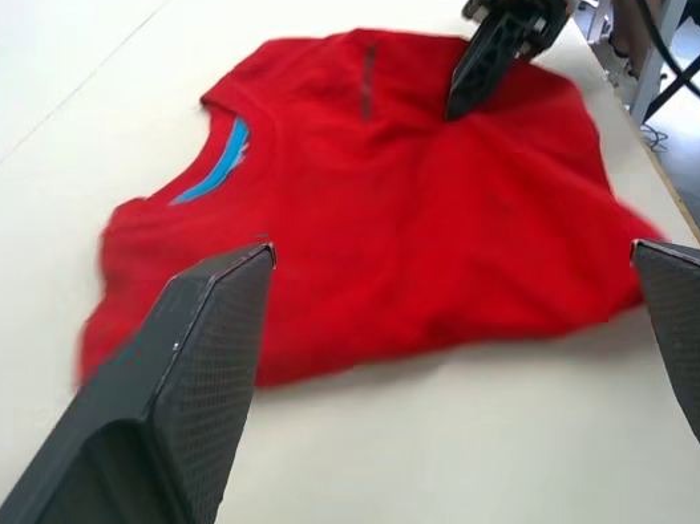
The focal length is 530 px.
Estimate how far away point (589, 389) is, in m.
0.19
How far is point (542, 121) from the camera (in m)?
0.31
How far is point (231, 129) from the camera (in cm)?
31.6
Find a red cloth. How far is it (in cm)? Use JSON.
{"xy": [427, 232], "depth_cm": 24.1}
